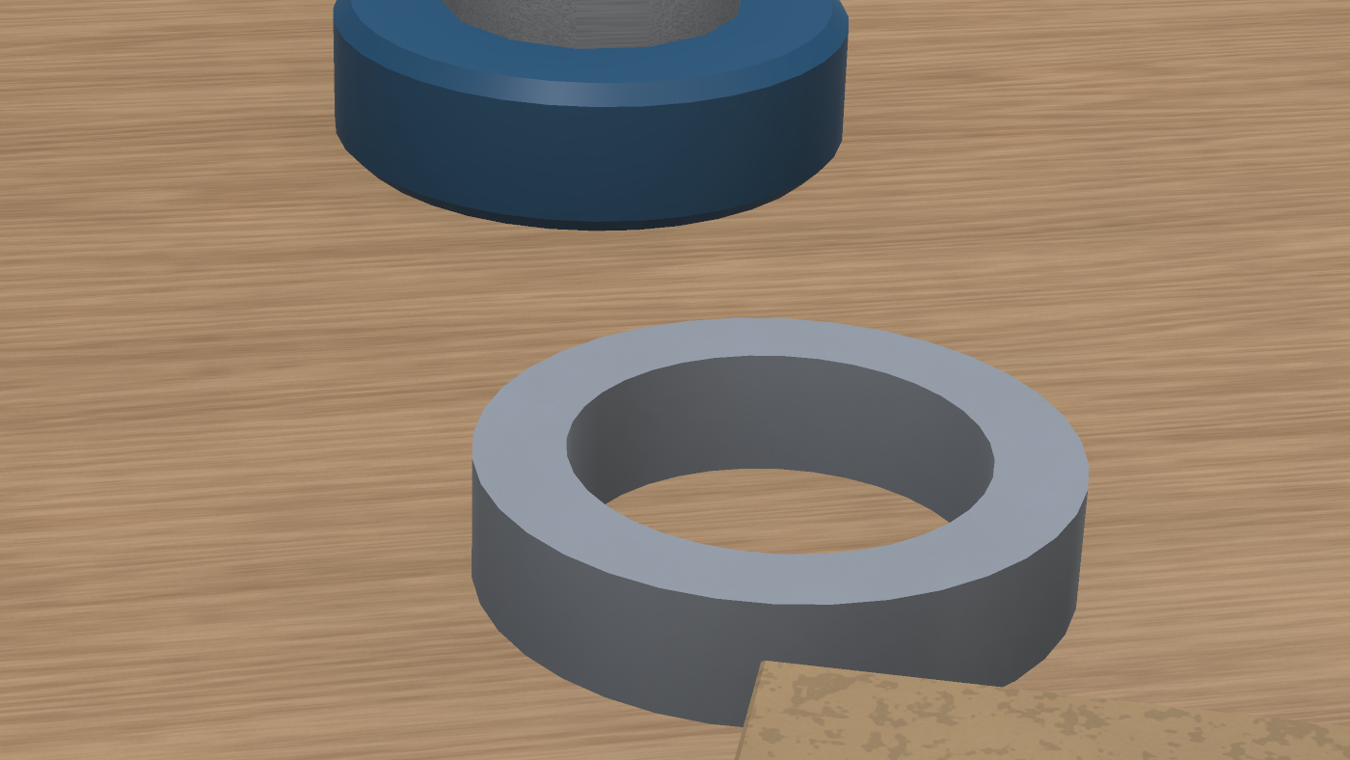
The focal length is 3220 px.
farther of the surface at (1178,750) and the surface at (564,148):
surface at (564,148)
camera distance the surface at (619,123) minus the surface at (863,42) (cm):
-12.8
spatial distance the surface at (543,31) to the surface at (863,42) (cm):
13.5
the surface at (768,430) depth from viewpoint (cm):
61.2
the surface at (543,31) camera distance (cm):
71.9
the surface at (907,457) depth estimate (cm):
60.4
